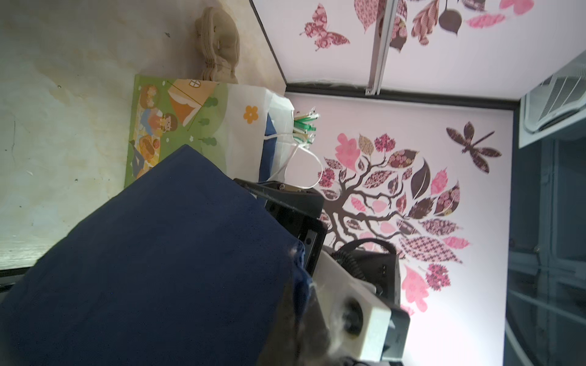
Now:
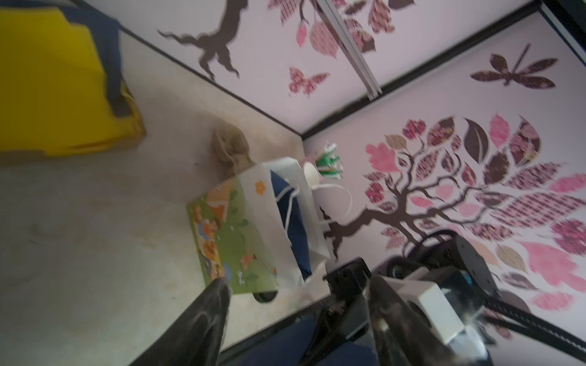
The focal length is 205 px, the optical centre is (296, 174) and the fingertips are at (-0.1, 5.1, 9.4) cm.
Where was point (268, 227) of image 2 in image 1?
[240, 161]
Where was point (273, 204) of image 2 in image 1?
[258, 140]
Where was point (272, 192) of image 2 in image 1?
[264, 127]
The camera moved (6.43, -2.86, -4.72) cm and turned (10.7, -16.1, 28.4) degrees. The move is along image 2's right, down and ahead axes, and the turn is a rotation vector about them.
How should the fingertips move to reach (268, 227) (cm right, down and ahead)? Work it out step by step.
In image 1: (240, 161)
Lens distortion: small
Without the rotation = (240, 161) rotated by (-10.7, 16.1, -28.4) degrees = (306, 212)
Disparity in x = 306 - 268 = 38 px
Pixels from centre = 306 - 296 = 10 px
Depth = (focal length × move right - pixels from centre × move ahead) / disparity = (205 × 6.43 - 10 × (-4.72)) / 38 = (1318.15 - (-47.2)) / 38 = 1365.35 / 38 = 35.9 cm
Right of the camera ≈ -4.8 cm
Down from the camera ≈ 8.8 cm
Offset = (right, down, depth) - fingertips = (-4.8, 8.8, 35.9) - (-0.1, 5.1, 9.4) = (-4.7, 3.7, 26.5) cm
Between the fingers? no
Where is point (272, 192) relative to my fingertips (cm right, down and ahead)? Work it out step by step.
In image 1: (264, 127)
Lens distortion: small
Without the rotation = (264, 127) rotated by (-10.7, 16.1, -28.4) degrees = (311, 171)
Disparity in x = 311 - 272 = 39 px
Pixels from centre = 311 - 296 = 15 px
Depth = (focal length × move right - pixels from centre × move ahead) / disparity = (205 × 6.43 - 15 × (-4.72)) / 39 = (1318.15 - (-70.8)) / 39 = 1388.95 / 39 = 35.6 cm
Right of the camera = (x - centre x) × depth / focal length = (272 - 296) × 35.6 / 205 = -4.2 cm
Down from the camera = (y - centre y) × depth / focal length = (192 - 174) × 35.6 / 205 = 3.1 cm
Offset = (right, down, depth) - fingertips = (-4.2, 3.1, 35.6) - (-0.1, 5.1, 9.4) = (-4.1, -2.0, 26.2) cm
Between the fingers? no
